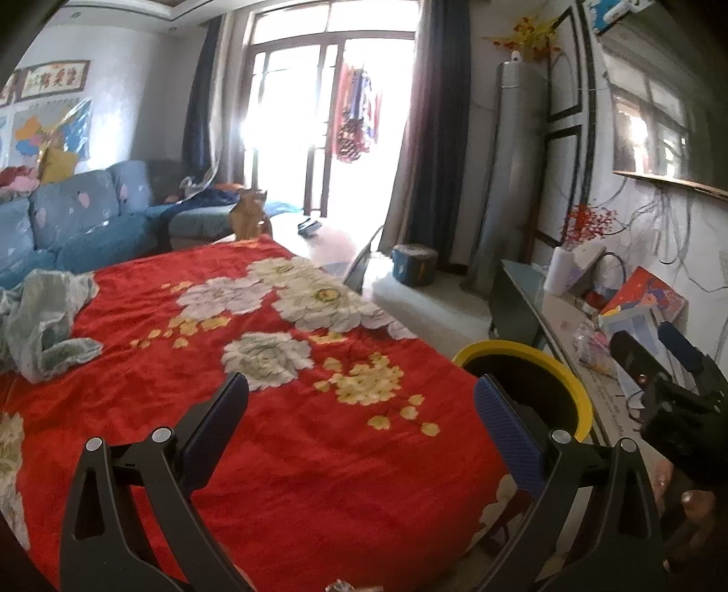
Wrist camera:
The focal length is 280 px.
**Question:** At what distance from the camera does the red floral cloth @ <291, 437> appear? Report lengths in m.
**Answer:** 0.22 m

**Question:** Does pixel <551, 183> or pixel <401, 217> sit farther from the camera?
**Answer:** pixel <401, 217>

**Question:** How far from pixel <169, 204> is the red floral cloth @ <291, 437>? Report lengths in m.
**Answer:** 2.67 m

